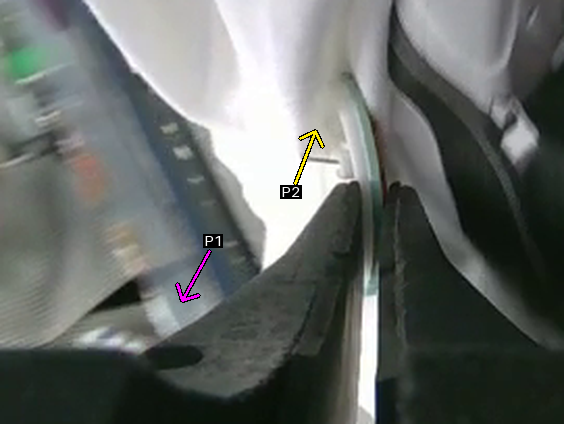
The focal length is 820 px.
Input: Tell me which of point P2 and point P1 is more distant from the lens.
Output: Point P1.
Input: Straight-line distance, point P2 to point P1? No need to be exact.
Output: Roughly 53 cm.
